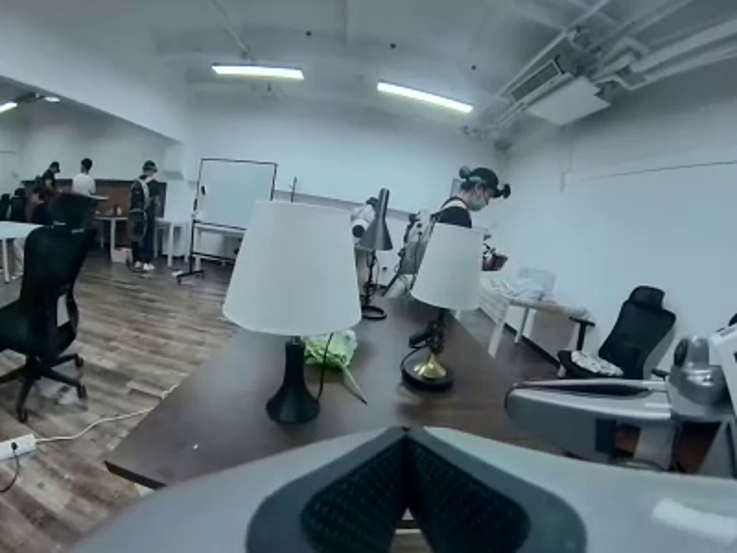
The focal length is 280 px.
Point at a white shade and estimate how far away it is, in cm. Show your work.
Position in the image: (448, 273)
Opposite edges: (444, 306), (454, 226)
Size in pixels = √((454 - 444)² + (306 - 226)²) = 81 px
Actual size ≈ 16.7 cm
Depth = focal length · actual size / size in pixels = 280 · 16.7 / 81 = 57.7 cm
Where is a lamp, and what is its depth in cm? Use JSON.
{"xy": [293, 282], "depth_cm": 34.3}
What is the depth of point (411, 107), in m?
3.841
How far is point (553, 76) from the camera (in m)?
1.967
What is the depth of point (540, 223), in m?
3.289
